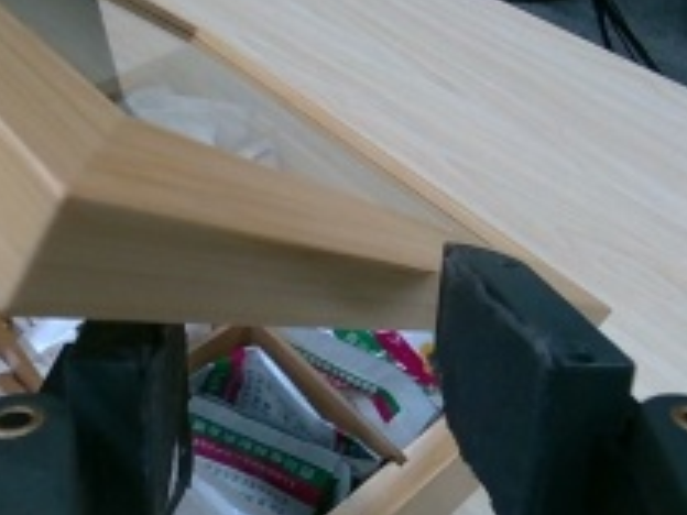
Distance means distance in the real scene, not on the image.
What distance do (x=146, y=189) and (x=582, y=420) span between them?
0.154 ft

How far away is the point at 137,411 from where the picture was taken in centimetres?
6.9

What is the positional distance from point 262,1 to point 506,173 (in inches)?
9.12

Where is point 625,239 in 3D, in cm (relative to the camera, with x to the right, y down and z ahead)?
(14.3, -1.0, 39.1)

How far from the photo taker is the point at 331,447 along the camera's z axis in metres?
0.22

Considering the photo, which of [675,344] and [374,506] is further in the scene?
[675,344]

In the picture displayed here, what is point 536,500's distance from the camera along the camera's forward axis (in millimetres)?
76

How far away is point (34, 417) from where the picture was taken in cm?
6.5

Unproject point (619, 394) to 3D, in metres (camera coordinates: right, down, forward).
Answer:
(0.026, 0.013, 0.072)

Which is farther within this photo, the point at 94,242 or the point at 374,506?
the point at 374,506

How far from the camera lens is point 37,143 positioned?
0.06 meters

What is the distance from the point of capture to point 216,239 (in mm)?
69

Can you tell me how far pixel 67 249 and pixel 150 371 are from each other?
1.9cm

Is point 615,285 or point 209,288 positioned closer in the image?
point 209,288

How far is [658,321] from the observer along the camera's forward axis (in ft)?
1.17

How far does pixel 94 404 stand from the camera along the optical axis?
0.07 meters

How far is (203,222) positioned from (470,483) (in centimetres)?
22.9

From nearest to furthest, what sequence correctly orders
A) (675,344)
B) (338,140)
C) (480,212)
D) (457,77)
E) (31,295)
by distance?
(31,295)
(338,140)
(675,344)
(480,212)
(457,77)

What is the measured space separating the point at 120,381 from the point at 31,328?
20.2 centimetres

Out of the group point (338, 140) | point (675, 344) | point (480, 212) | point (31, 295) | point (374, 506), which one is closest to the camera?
point (31, 295)

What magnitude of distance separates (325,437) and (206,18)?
1.236 feet

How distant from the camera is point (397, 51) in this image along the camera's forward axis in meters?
0.49

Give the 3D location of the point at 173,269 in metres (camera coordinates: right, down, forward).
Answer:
(-0.016, 0.001, 0.068)
